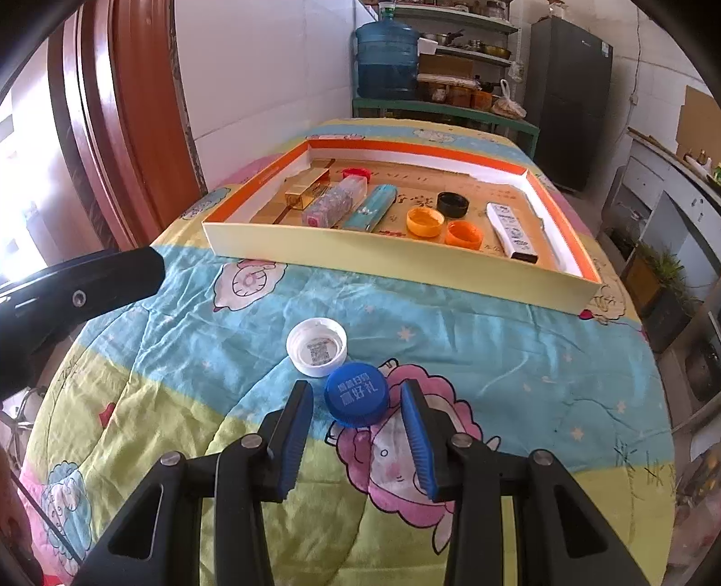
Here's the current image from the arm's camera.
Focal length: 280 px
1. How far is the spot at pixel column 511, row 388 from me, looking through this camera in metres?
0.128 m.
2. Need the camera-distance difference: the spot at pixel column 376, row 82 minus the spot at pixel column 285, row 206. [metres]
0.695 m.
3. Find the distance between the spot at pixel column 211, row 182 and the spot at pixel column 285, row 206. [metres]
0.166 m.
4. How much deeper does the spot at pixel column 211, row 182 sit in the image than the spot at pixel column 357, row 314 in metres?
0.168 m.
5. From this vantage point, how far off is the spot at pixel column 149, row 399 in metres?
0.121 m.
